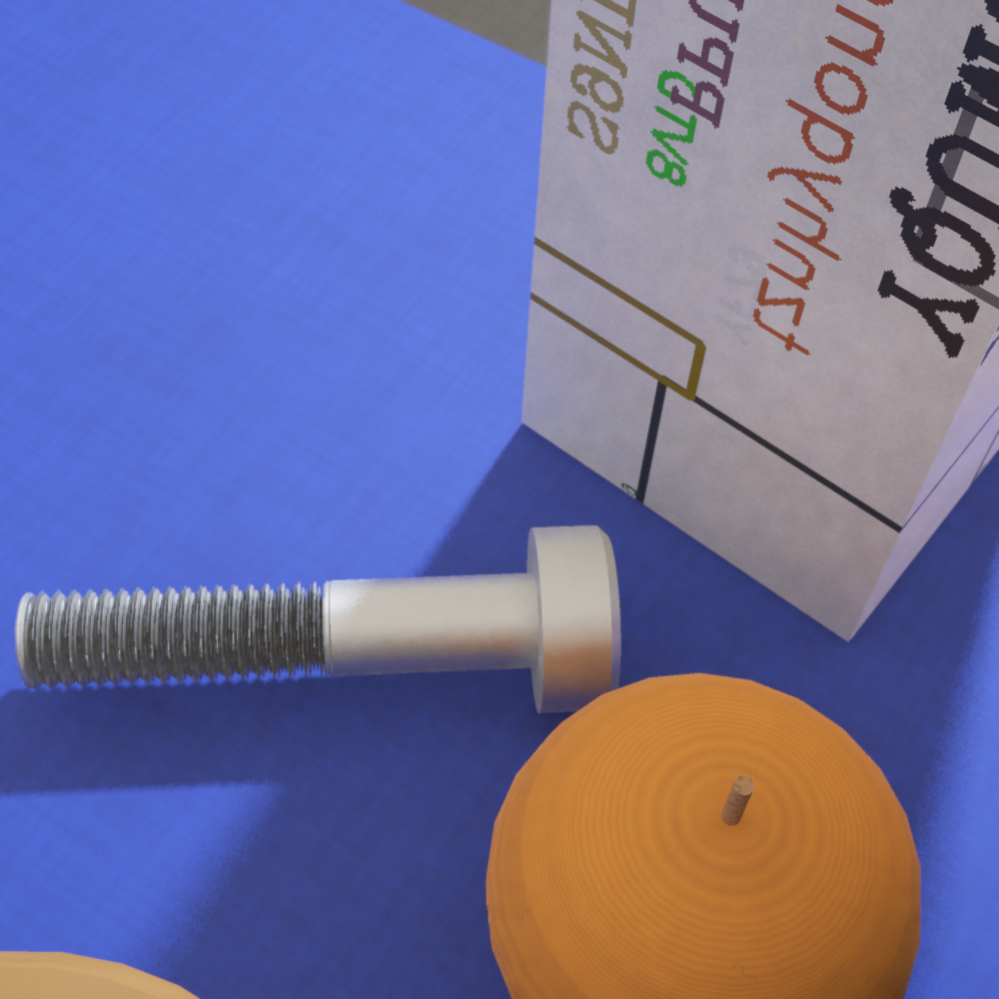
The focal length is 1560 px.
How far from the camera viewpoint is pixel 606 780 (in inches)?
7.99

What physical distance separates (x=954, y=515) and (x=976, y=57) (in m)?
0.130

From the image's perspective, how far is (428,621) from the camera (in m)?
0.248

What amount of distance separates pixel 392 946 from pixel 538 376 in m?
0.102

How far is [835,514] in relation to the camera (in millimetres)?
250

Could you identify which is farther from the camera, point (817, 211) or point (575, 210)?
point (575, 210)

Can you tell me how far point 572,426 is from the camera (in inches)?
11.22

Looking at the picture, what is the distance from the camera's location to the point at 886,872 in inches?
7.92

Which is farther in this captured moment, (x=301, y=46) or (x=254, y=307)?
(x=301, y=46)

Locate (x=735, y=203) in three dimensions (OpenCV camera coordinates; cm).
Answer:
(3.3, -4.1, 21.6)

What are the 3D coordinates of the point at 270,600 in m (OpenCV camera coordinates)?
(-0.037, 0.016, 0.250)

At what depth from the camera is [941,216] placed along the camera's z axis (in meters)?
0.193

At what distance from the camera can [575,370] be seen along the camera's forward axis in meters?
0.272

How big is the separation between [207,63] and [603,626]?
6.95 inches

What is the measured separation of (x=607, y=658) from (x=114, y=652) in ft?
0.256

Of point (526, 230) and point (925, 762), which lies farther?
point (526, 230)

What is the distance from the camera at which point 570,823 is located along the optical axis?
202 mm
